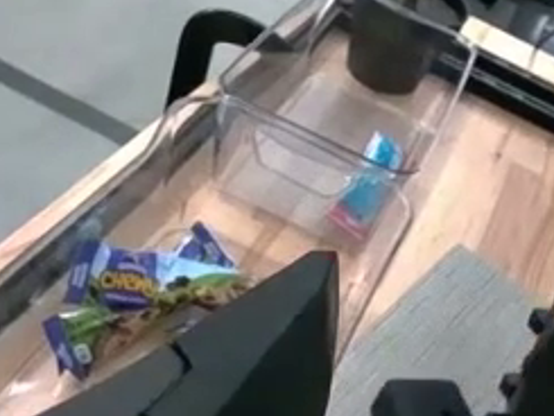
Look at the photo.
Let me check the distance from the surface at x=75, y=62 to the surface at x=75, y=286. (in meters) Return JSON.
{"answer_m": 1.763}
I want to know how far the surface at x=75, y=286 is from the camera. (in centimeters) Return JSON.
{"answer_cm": 47.4}
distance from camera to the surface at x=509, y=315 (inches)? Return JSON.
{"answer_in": 22.4}
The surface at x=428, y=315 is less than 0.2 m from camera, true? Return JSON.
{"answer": false}
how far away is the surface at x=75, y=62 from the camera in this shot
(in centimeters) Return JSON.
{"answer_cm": 213.1}
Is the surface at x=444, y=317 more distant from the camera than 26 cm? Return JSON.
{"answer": true}
